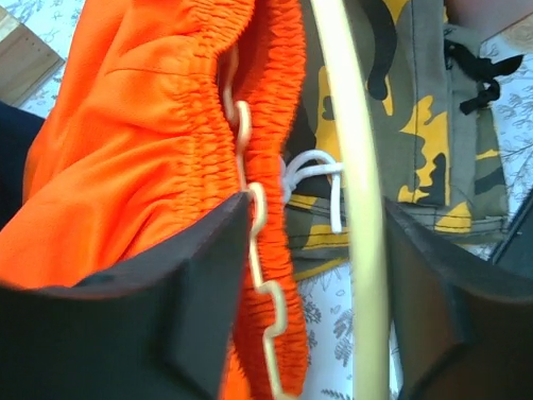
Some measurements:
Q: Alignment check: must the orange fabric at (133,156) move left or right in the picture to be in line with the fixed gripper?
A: right
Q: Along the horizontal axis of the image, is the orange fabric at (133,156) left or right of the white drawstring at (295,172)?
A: left
